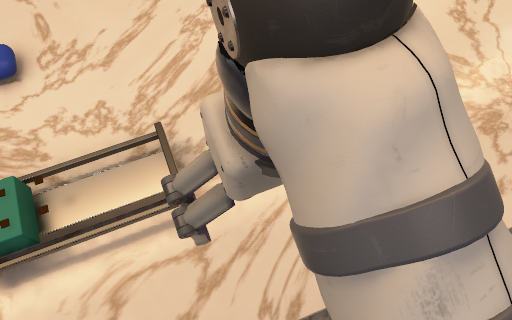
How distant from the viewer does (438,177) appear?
0.360 ft

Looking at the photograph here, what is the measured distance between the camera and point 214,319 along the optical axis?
0.488 metres

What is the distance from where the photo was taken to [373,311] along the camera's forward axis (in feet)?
0.386

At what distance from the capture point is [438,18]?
68.9cm

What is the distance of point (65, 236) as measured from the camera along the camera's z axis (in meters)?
0.532

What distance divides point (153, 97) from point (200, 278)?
28.8cm

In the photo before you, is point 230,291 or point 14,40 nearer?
point 230,291

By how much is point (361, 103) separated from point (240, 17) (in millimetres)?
44

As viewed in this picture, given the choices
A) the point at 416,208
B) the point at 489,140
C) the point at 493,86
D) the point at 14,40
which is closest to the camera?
the point at 416,208

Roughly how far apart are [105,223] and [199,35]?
34.3 cm

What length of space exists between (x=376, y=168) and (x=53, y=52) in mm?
689

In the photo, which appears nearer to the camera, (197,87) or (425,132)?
(425,132)

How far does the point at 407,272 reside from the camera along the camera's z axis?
4.33 inches

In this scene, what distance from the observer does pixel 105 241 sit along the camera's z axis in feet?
1.736

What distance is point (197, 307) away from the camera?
49.4 cm

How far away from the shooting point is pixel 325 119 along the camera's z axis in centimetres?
11.3

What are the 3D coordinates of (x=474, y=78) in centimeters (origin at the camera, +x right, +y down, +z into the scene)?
(34.7, -12.9, 63.6)

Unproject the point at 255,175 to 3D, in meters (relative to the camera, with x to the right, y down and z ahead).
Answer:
(0.000, 0.008, 0.212)

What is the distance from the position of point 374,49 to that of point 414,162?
3.5 centimetres

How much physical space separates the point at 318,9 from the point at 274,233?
1.460ft

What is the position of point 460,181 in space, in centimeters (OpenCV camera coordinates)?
(5.7, 0.6, 11.1)

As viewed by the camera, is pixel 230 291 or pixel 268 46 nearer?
pixel 268 46

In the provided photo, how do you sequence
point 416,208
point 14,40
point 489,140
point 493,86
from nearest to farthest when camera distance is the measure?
point 416,208 → point 489,140 → point 493,86 → point 14,40
